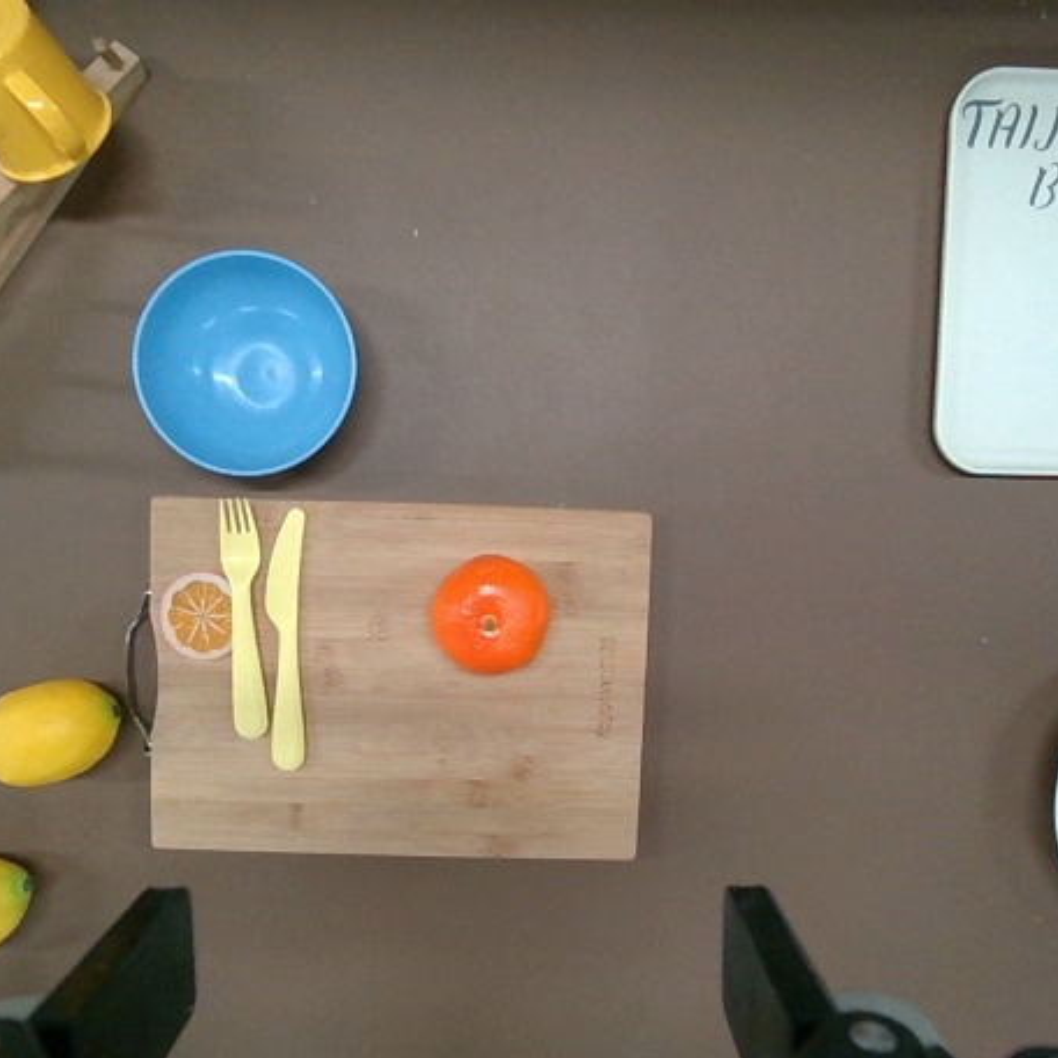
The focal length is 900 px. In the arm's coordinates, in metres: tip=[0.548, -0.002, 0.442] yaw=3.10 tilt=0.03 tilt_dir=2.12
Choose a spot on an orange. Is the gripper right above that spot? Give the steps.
Orange: at (488, 616)
Going straight down, the gripper lands at: (490, 597)
Offset right in the picture ≈ -0.002 m
Offset up in the picture ≈ -0.011 m
Picture right, in the arm's axes = (cos(yaw), sin(yaw)) = (cos(3.10), sin(3.10)) = (-0.999, 0.042)
Picture up, in the arm's axes = (-sin(yaw), cos(yaw)) = (-0.042, -0.999)
Move = offset right × picture right + offset up × picture up = -0.002 × (-0.999, 0.042) + (-0.011) × (-0.042, -0.999) = (0.002, 0.011) m
Target = tip + move = (0.548, -0.002) + (0.002, 0.011) = (0.550, 0.009) m
Length of the move = √(0.002² + 0.011²) = 0.011 m
Lined up (within 0.02 m)? 0.011 < 0.02, so yes
